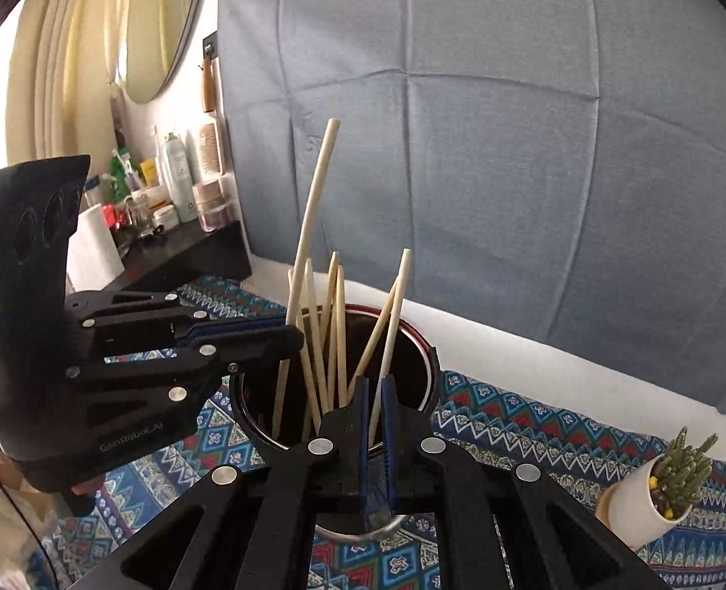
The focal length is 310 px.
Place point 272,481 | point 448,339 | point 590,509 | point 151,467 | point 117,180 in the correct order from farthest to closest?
point 117,180 > point 448,339 > point 151,467 > point 590,509 > point 272,481

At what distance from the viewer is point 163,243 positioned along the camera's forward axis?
0.568 metres

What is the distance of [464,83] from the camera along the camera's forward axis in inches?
10.12

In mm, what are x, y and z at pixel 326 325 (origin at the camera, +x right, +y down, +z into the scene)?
(-22, 18, 183)

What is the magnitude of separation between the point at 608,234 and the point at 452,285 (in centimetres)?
21.5

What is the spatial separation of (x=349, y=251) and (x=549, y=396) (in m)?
0.365

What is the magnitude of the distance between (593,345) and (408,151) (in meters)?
0.333

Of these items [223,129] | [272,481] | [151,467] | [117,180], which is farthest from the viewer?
[117,180]

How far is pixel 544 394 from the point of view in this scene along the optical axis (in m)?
0.358

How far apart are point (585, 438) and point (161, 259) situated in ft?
2.341

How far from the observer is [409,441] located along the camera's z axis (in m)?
0.085

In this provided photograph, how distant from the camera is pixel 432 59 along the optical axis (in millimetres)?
259

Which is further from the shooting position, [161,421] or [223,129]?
[223,129]

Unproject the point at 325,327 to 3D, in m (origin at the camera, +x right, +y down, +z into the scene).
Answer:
(-0.022, 0.019, 0.183)

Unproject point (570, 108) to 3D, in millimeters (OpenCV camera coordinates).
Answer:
(198, -183, 208)

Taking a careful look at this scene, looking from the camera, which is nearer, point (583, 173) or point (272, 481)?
point (272, 481)

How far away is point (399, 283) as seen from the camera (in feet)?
0.551

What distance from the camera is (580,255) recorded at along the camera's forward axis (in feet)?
0.904

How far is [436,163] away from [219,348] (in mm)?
303

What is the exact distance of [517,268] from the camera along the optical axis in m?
0.331

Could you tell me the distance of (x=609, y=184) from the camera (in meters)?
0.220

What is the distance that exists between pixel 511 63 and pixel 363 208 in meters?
0.271

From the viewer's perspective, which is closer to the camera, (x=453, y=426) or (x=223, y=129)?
(x=453, y=426)
